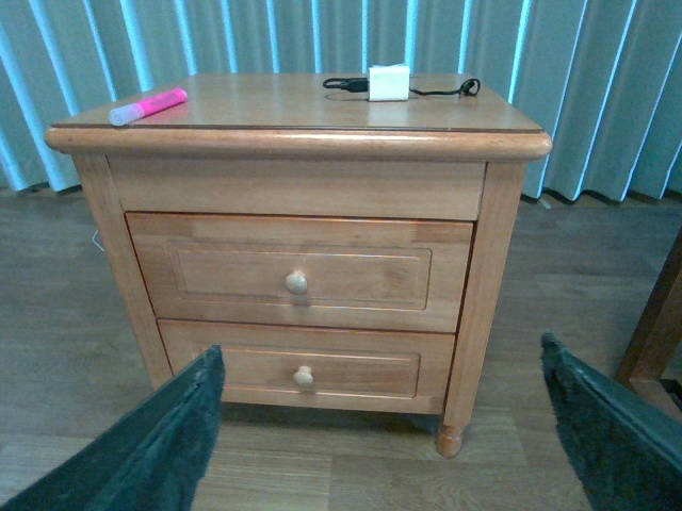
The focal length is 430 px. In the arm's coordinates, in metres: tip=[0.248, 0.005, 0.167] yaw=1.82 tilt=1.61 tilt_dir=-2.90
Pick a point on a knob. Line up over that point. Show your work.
Knob: pixel (296, 281)
Going straight down, the gripper lands: below the image
Gap right in the image: about -0.061 m
Gap up in the image: about 0.319 m
Image right, in the arm's axes = (cos(yaw), sin(yaw)) = (cos(1.82), sin(1.82)) = (-0.247, 0.969)
Image up, in the arm's axes = (-sin(yaw), cos(yaw)) = (-0.969, -0.247)
Move = gap right * image right + gap up * image up = -0.061 * (-0.247, 0.969) + 0.319 * (-0.969, -0.247) = (-0.294, -0.138) m
New position = tip + move = (0.248, 0.005) + (-0.294, -0.138) = (-0.046, -0.133) m
Length of the move = sqrt((-0.294)^2 + (-0.138)^2) = 0.325 m
Lined up to begin with (within 0.02 m)? 0.325 >= 0.02, so no
